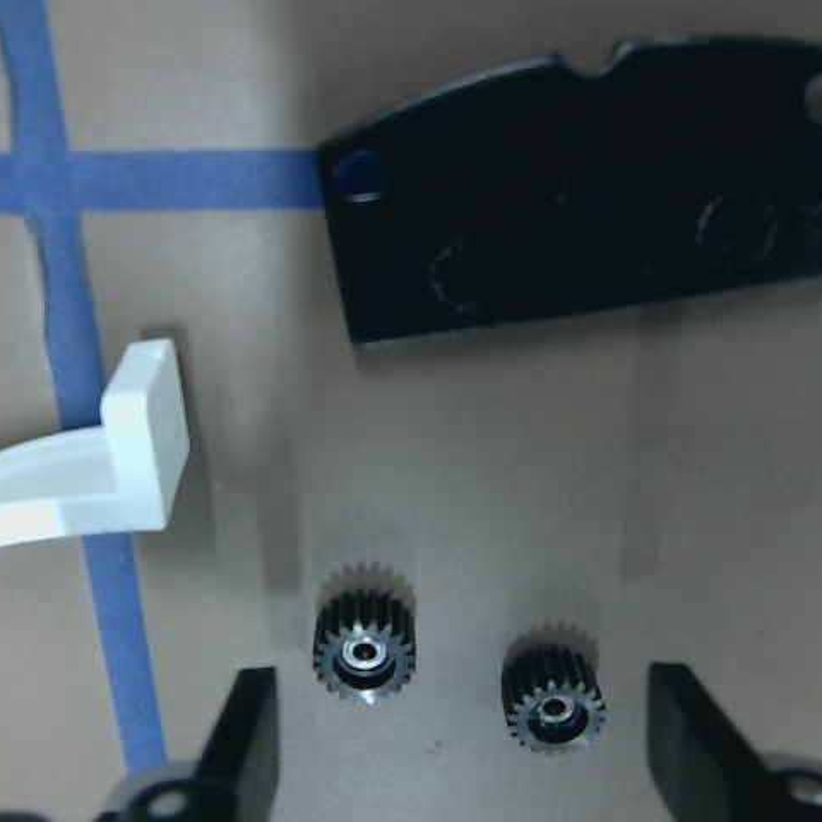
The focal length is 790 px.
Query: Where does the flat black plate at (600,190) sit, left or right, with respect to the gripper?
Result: right
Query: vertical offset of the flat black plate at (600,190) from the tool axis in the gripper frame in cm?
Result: 9.7 up
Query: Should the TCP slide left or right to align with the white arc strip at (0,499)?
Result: left
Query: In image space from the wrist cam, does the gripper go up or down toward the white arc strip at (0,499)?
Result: up
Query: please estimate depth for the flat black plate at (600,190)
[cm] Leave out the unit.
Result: 12.9
